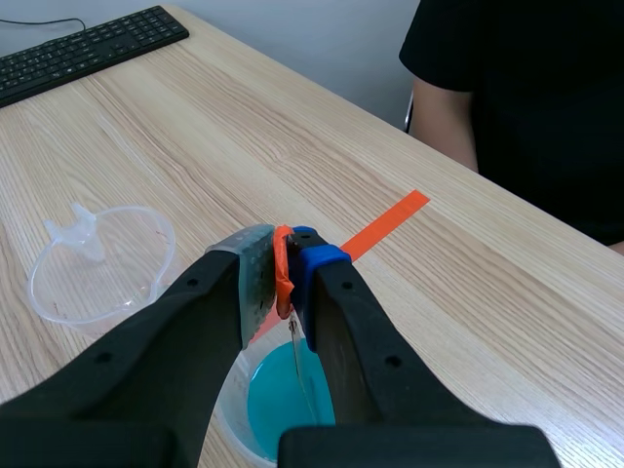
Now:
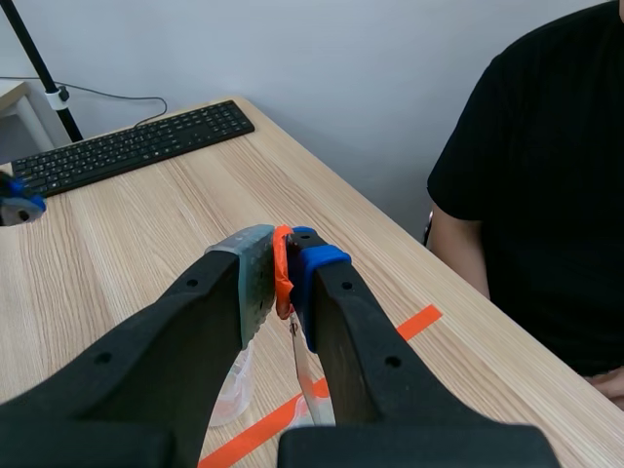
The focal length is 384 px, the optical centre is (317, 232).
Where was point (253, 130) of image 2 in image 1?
[186, 35]
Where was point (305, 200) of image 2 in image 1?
[254, 99]
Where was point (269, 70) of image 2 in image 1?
out of view
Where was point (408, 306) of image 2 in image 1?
[387, 195]
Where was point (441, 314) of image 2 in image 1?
[428, 199]
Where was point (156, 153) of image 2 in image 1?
[69, 70]
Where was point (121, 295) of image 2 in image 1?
[28, 228]
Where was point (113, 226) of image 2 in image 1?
[18, 154]
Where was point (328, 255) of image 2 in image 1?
on the gripper
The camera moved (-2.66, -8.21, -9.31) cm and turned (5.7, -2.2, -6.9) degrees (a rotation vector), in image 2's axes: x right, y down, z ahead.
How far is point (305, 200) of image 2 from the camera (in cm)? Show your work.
Match in image 1: (254, 99)
Lens distortion: small
Corrected for the turn = (254, 99) rotated by (-5.7, 2.2, 6.9) degrees = (284, 135)
Parallax in y = 135 - 200 = -65 px
Pixels from centre = 135 - 232 = -97 px
Depth = (focal length * move down - pixels from centre * move ahead) / parallax = (384 * (-8.21) - (-97) * (-9.31)) / (-65) = (-3152.64 - 903.07) / (-65) = -4055.71 / (-65) = 62.4 cm
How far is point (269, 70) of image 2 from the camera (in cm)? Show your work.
Match in image 1: out of view, so can't triangulate
Depth ~ 81.1 cm
